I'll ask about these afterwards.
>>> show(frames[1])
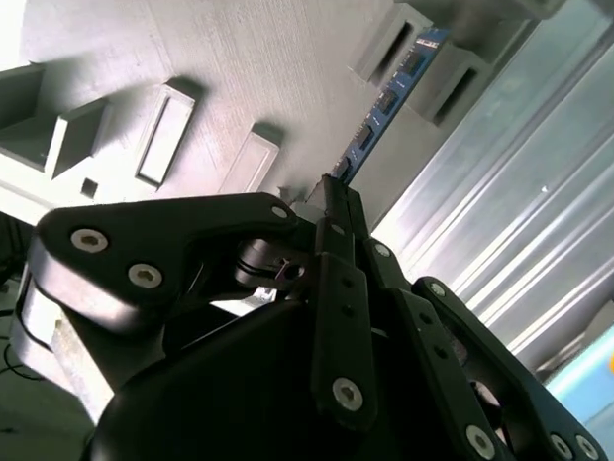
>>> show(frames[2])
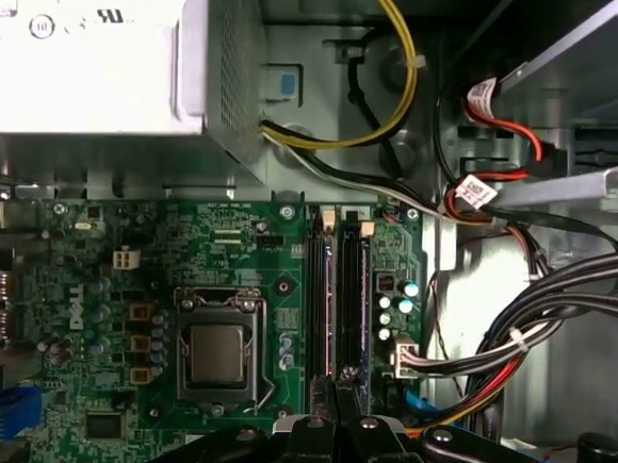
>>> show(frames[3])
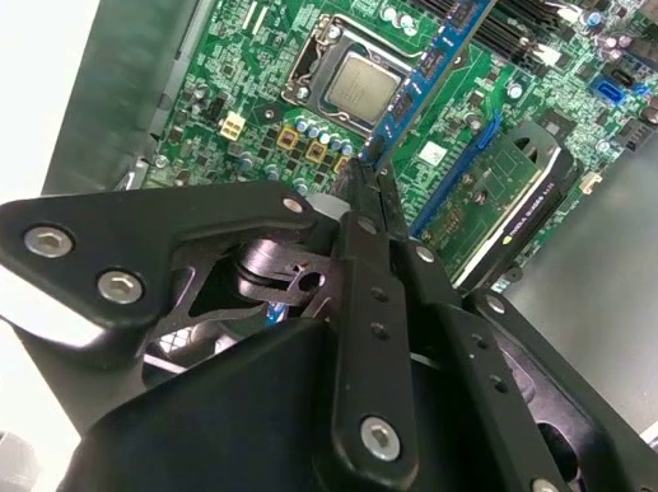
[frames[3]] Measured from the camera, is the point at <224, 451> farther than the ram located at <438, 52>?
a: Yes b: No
b: No
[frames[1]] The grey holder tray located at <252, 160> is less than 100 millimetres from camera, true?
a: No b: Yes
a: No
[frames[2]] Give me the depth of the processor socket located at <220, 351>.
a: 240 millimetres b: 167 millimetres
a: 240 millimetres
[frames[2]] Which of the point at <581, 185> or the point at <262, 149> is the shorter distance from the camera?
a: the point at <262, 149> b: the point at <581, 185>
b: the point at <581, 185>
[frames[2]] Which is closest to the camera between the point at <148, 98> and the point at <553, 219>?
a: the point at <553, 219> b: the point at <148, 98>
b: the point at <148, 98>
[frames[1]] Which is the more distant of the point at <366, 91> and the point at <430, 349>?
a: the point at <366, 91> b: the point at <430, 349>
a: the point at <366, 91>
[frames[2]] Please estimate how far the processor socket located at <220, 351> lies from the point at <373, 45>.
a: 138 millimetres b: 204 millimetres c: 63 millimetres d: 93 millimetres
b: 204 millimetres
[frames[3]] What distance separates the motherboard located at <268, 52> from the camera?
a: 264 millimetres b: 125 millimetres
a: 264 millimetres
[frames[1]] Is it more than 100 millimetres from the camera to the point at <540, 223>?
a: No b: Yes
b: Yes
